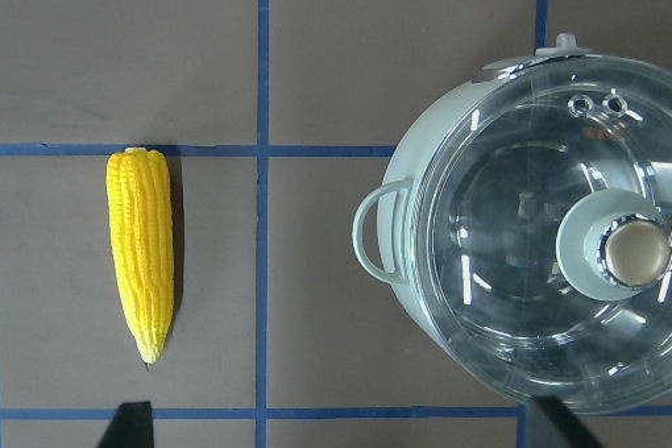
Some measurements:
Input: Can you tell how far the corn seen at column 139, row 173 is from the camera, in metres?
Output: The depth is 0.488 m.
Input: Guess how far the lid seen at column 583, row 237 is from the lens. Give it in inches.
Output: The lid seen at column 583, row 237 sits about 14.5 in away.
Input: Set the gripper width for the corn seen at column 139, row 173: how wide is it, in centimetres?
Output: Somewhere near 4.8 cm.
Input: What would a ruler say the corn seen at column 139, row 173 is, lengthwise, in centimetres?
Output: Probably 18.5 cm.
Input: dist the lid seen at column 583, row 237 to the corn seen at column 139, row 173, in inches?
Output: Looks like 12.8 in.
